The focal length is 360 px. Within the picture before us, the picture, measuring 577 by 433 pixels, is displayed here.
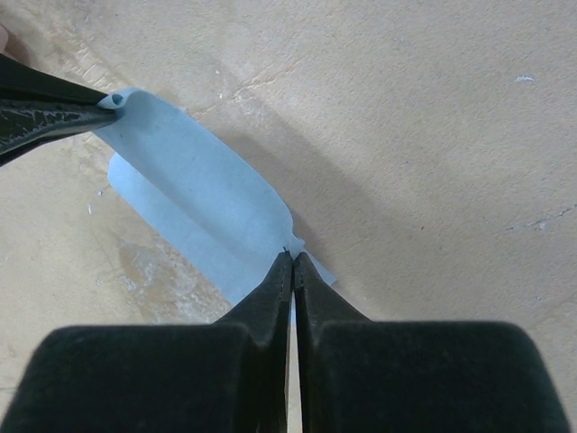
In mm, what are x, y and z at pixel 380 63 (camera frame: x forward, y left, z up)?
(160, -39, 72)

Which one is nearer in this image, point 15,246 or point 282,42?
point 282,42

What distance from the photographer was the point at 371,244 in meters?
0.171

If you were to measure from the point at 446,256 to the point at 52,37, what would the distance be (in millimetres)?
247

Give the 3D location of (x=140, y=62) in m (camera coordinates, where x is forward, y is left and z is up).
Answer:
(0.191, 0.084, 0.086)

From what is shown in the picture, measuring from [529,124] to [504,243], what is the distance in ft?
0.170

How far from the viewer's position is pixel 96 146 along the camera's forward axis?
204mm

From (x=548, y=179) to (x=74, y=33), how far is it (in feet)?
0.835

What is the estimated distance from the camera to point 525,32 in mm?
144

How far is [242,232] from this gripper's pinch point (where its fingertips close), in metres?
0.026

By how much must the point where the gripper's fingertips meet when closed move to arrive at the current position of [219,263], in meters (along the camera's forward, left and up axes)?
(0.035, 0.038, -0.006)

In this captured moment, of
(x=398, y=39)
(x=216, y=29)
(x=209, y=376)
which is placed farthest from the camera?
(x=216, y=29)

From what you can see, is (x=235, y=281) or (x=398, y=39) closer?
(x=398, y=39)

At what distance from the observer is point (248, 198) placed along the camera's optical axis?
0.503ft

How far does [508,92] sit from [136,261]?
0.207 metres

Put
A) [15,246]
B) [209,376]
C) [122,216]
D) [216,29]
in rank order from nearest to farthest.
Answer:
1. [209,376]
2. [216,29]
3. [122,216]
4. [15,246]

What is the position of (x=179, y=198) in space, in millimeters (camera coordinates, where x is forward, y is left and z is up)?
(166, 54, 11)

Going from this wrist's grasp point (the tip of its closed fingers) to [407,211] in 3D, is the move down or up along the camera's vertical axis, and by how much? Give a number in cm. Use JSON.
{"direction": "up", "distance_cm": 2.0}

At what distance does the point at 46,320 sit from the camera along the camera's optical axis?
23.0 centimetres

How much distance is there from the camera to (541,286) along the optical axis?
0.505 ft

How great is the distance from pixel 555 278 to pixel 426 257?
0.054 meters

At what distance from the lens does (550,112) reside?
0.145 m

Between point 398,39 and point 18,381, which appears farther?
point 18,381

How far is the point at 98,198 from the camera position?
8.18 inches

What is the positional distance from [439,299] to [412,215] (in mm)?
42

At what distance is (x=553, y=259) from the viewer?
15.1cm

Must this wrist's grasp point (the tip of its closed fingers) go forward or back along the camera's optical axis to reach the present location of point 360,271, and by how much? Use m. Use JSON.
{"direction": "forward", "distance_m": 0.024}
